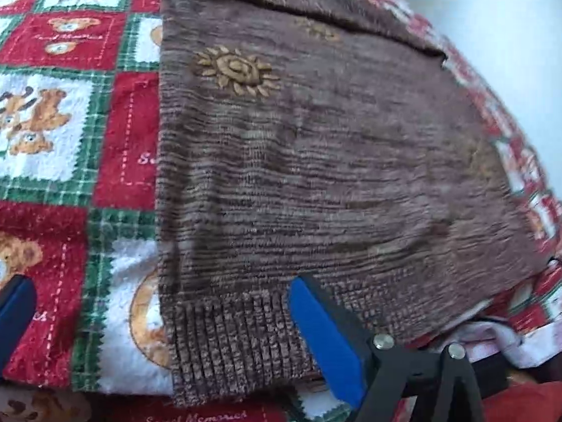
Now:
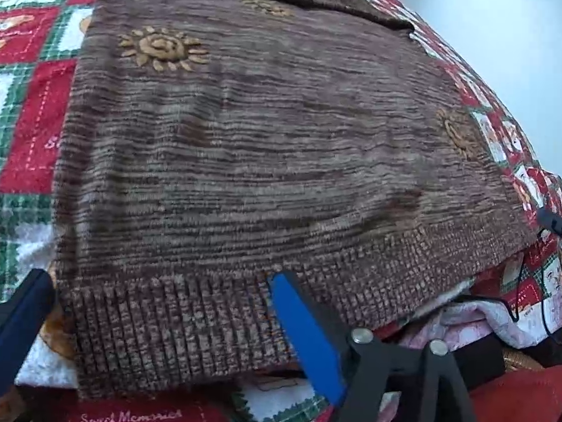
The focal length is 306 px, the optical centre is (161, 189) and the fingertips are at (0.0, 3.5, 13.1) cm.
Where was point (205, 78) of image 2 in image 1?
[280, 105]
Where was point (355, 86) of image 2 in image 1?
[400, 117]
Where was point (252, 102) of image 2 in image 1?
[320, 132]
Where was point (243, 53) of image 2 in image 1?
[308, 81]
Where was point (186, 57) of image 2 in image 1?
[261, 81]
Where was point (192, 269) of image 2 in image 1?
[275, 284]
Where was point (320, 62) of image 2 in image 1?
[370, 92]
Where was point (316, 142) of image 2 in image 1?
[372, 173]
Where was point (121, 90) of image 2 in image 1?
[208, 111]
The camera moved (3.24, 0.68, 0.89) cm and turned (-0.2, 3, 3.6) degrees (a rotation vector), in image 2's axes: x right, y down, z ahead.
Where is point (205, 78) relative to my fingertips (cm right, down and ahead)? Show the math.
Same point in image 1: (280, 105)
Lens distortion: too large to triangulate
Depth by eye ≈ 15.3 cm
Right of the camera ≈ 2.3 cm
Down from the camera ≈ -5.9 cm
Offset = (right, down, depth) - fingertips = (2.3, -5.9, 15.3) - (0.0, 3.5, 13.1) = (2.3, -9.4, 2.2) cm
Between the fingers? no
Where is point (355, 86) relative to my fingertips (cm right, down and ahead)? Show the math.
Same point in image 1: (400, 117)
Lens distortion: too large to triangulate
Depth by eye ≈ 17.7 cm
Right of the camera ≈ 13.9 cm
Down from the camera ≈ -7.4 cm
Offset = (right, down, depth) - fingertips = (13.9, -7.4, 17.7) - (0.0, 3.5, 13.1) = (13.9, -10.9, 4.6) cm
Between the fingers? no
